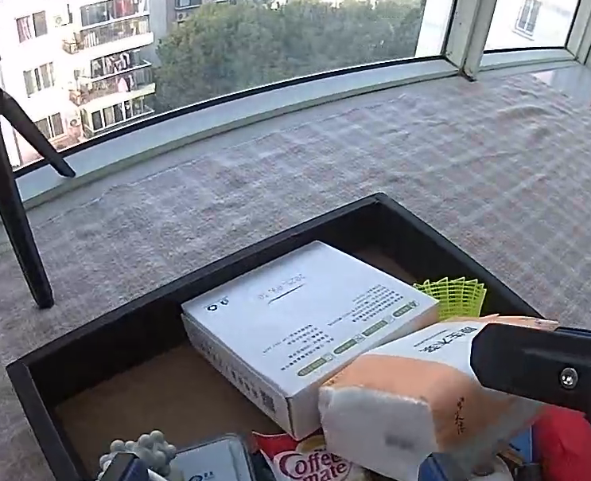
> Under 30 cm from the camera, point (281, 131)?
No.
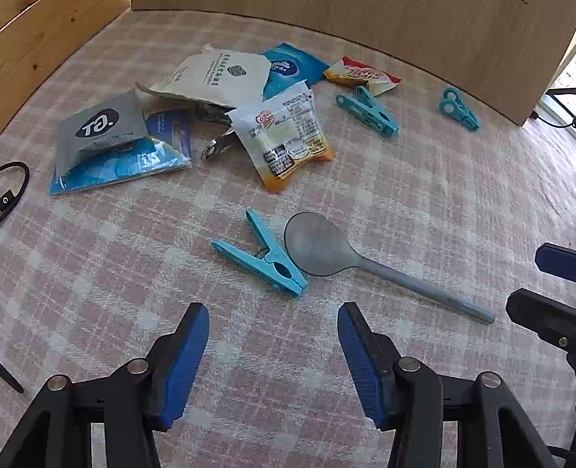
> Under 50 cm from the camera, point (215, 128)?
Yes.
